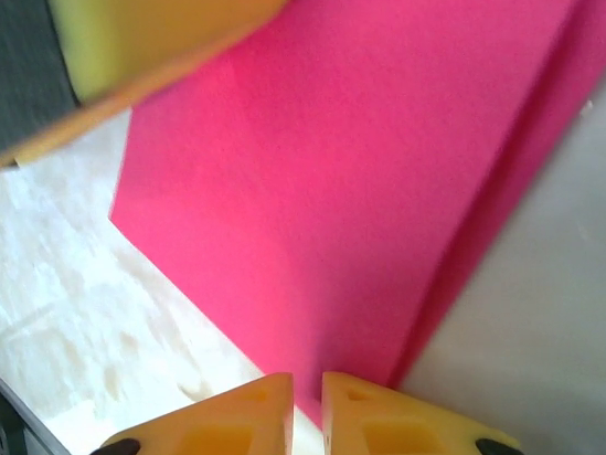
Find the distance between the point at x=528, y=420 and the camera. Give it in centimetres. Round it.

About 7 cm.

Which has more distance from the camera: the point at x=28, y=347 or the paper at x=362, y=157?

The point at x=28, y=347.

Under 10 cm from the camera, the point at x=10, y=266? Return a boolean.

False

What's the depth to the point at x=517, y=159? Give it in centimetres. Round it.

About 6 cm.

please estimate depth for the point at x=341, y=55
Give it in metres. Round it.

About 0.07 m.

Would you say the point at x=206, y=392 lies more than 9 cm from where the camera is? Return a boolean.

True

